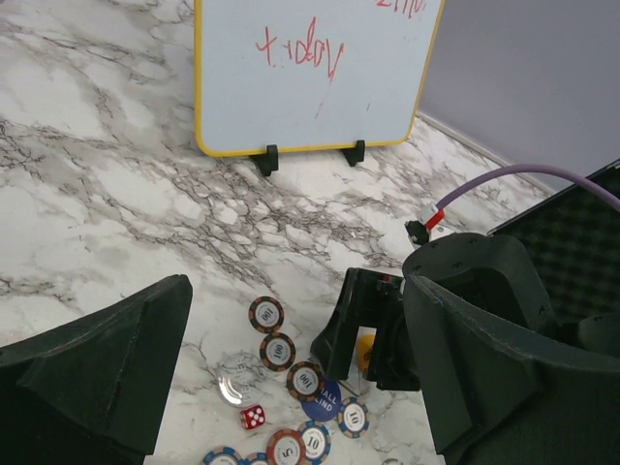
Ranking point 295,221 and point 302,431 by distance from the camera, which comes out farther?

Point 295,221 is farther.

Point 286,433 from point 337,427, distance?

Just about 61 mm.

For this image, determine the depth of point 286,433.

Close to 362 mm.

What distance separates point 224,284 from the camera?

I'd say 397 mm.

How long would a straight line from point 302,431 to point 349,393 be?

It comes to 68 mm.

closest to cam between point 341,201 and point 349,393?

Point 349,393 is nearer the lens.

